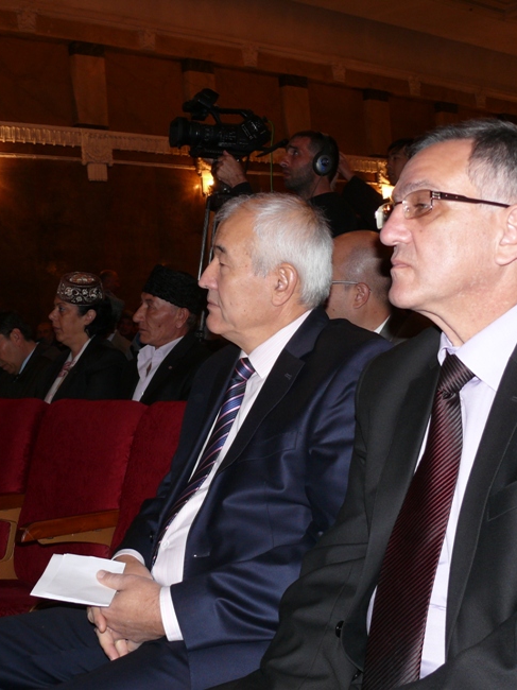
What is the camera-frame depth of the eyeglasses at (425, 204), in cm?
112.6
